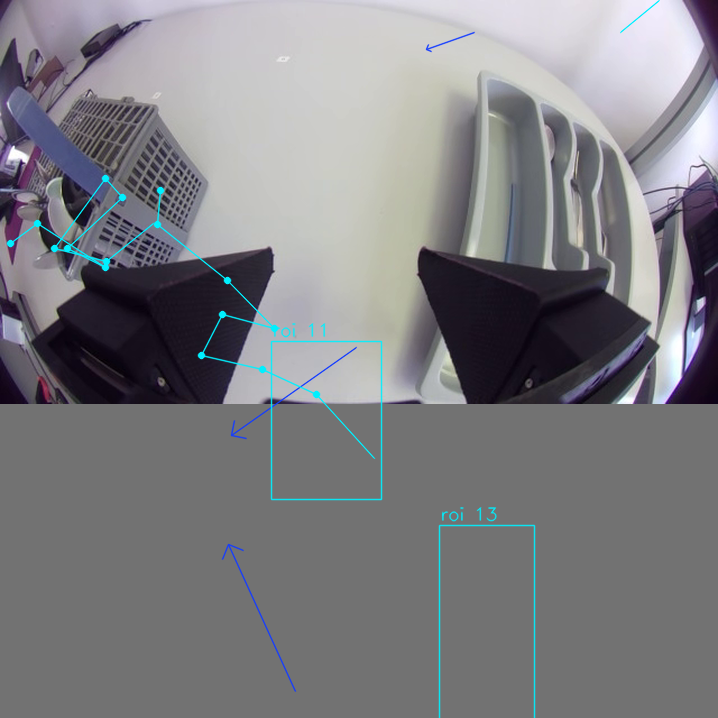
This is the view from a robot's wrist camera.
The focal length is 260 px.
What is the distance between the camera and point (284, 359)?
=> 17.5cm
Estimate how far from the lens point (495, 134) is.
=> 29.2cm
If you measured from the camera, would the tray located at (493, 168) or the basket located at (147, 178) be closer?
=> The basket
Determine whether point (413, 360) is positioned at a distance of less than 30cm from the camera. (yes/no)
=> Yes
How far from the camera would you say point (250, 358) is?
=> 17.3cm
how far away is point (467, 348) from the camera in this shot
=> 6.9cm
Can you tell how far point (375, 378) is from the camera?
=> 16.9cm
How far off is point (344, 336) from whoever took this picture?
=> 18.7cm
